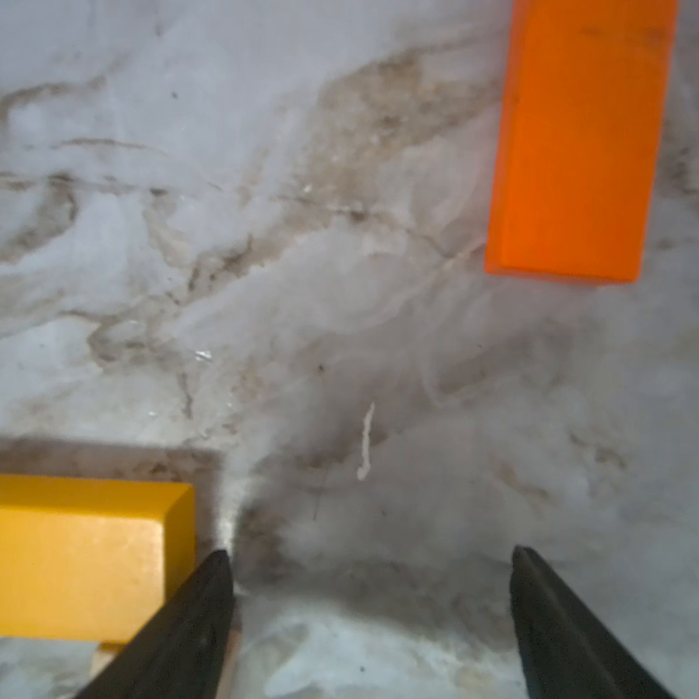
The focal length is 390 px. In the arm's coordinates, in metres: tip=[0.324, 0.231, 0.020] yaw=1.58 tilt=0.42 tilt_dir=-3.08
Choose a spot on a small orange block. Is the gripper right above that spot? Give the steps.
Small orange block: at (38, 557)
Spot straight below the gripper: (377, 560)
Error right in the image: about -0.072 m
Error up in the image: about 0.009 m
Image right, in the arm's axes = (cos(yaw), sin(yaw)) = (cos(1.58), sin(1.58)) = (-0.009, 1.000)
Image up, in the arm's axes = (-sin(yaw), cos(yaw)) = (-1.000, -0.009)
Move = error right * image right + error up * image up = -0.072 * (-0.009, 1.000) + 0.009 * (-1.000, -0.009) = (-0.008, -0.072) m
Goal = tip + move = (0.324, 0.231) + (-0.008, -0.072) = (0.316, 0.159) m
Length of the move = sqrt((-0.008)^2 + (-0.072)^2) = 0.072 m
Lined up (within 0.02 m)? 0.072 >= 0.02, so no
